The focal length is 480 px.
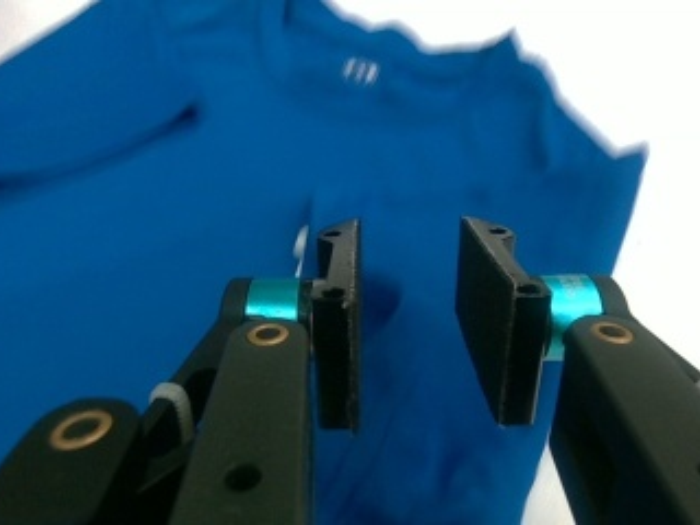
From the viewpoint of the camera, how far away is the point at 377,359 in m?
0.148

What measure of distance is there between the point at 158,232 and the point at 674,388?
16.9cm

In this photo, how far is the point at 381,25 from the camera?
234 mm

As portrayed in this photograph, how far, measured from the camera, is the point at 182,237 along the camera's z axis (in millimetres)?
180

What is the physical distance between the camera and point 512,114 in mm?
193

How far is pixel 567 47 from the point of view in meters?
0.219

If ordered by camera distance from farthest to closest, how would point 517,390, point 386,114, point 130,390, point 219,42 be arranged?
point 219,42 > point 386,114 > point 130,390 > point 517,390

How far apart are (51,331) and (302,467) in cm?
15.1

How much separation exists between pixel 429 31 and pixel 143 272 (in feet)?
0.572

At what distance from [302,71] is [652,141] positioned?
0.498 ft

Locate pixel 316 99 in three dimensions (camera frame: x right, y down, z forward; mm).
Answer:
(-15, -72, 210)

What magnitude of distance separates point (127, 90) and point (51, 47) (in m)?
0.056

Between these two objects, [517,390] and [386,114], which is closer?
[517,390]

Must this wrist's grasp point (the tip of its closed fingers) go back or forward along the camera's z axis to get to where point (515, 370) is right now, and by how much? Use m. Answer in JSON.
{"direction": "back", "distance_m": 0.028}

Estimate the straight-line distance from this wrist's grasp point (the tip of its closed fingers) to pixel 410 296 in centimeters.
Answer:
5.2

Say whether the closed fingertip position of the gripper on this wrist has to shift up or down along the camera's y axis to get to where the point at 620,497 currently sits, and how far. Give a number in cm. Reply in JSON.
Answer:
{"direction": "down", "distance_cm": 2.0}

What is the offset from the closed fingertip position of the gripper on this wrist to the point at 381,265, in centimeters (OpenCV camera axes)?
(0.0, -0.5, 5.6)

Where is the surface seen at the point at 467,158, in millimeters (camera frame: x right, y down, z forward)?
(47, -41, 187)

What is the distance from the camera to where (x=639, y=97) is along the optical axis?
7.84 inches

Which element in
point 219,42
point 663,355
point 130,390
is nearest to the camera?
point 663,355

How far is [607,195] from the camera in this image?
173mm

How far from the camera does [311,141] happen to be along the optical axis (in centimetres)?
19.9

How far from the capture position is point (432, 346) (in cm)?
15.1

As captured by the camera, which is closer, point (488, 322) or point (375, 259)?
point (488, 322)

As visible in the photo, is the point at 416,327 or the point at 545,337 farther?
the point at 416,327

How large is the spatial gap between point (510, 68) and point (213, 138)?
13.1cm

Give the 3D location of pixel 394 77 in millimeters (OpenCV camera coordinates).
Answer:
(20, -81, 208)
